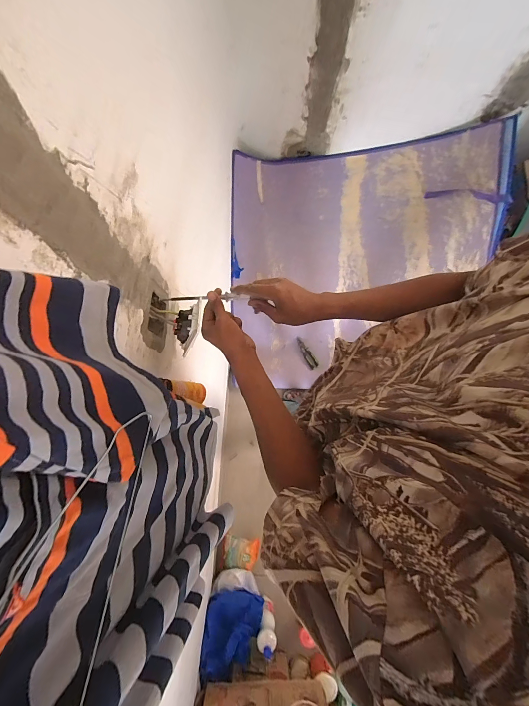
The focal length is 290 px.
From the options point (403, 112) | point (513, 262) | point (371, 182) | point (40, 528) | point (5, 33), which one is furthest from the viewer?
point (371, 182)

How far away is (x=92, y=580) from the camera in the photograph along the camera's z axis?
9.44 inches

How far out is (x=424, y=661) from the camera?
0.134 metres

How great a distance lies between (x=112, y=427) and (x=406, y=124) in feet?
5.105

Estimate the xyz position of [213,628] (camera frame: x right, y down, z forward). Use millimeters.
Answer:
(-198, 1077, 1130)

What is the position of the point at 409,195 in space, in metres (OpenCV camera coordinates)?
(0.651, -0.702, 1.292)

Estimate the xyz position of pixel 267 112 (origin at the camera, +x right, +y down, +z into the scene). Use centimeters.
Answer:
(1.3, -97.6, 117.0)

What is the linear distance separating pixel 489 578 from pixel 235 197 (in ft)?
4.773

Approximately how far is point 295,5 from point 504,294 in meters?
1.153

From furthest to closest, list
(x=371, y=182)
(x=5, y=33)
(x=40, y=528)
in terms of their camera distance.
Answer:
(x=371, y=182)
(x=5, y=33)
(x=40, y=528)

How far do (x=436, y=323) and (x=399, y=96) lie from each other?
120.3 cm

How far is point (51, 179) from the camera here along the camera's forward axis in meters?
0.258

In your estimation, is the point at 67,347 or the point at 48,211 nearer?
the point at 67,347

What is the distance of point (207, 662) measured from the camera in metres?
1.054

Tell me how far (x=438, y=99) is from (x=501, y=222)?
52.7 cm

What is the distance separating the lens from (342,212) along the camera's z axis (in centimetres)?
140.2

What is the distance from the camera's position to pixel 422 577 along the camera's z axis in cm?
15.5

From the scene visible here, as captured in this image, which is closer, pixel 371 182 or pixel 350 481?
pixel 350 481

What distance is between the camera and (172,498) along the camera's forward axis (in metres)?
0.404

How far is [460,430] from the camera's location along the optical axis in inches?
8.33

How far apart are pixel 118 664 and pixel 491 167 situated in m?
1.658

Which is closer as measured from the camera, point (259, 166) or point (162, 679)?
point (162, 679)

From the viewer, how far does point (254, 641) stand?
113.4cm
